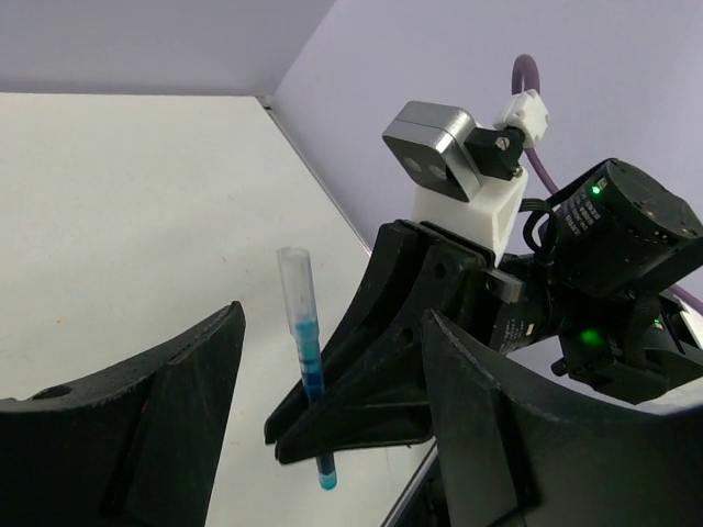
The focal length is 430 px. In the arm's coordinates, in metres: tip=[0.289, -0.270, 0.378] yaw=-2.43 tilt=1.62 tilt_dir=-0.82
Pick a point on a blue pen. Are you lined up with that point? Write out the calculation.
Blue pen: pixel (309, 354)
Going straight down, the gripper lands at: (84, 517)
Gap right in the image ~ 0.014 m
Gap up in the image ~ 0.009 m
Image right, in the arm's axes = (cos(yaw), sin(yaw)) = (cos(-2.43), sin(-2.43)) = (-0.757, -0.653)
Image up, in the arm's axes = (-sin(yaw), cos(yaw)) = (0.653, -0.757)
Move = gap right * image right + gap up * image up = 0.014 * (-0.757, -0.653) + 0.009 * (0.653, -0.757) = (-0.005, -0.016) m
New position = tip + move = (0.289, -0.270) + (-0.005, -0.016) = (0.284, -0.286) m
Distance to move = sqrt((-0.005)**2 + (-0.016)**2) = 0.017 m
Lined up (within 0.02 m)? 0.017 < 0.02, so yes
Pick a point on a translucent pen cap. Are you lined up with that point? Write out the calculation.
Translucent pen cap: pixel (303, 296)
Going straight down, the gripper lands at: (84, 517)
Gap right in the image ~ -0.003 m
Gap up in the image ~ 0.020 m
Image right, in the arm's axes = (cos(yaw), sin(yaw)) = (cos(-2.43), sin(-2.43)) = (-0.757, -0.653)
Image up, in the arm's axes = (-sin(yaw), cos(yaw)) = (0.653, -0.757)
Move = gap right * image right + gap up * image up = -0.003 * (-0.757, -0.653) + 0.020 * (0.653, -0.757) = (0.015, -0.013) m
New position = tip + move = (0.289, -0.270) + (0.015, -0.013) = (0.304, -0.283) m
Distance to move = sqrt(0.015**2 + (-0.013)**2) = 0.01985 m
Lined up (within 0.02 m)? 0.01985 < 0.02, so yes
